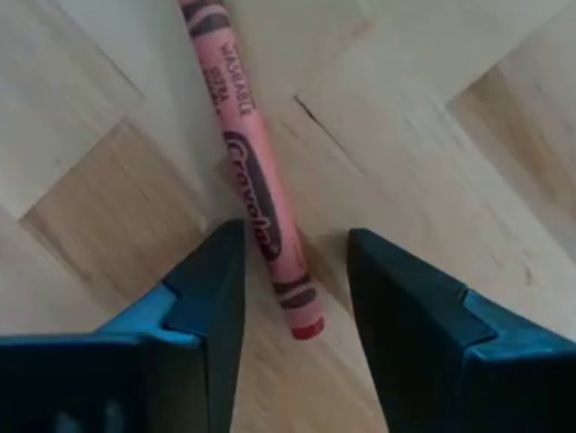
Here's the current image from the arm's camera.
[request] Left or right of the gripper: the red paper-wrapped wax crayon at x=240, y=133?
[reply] Left
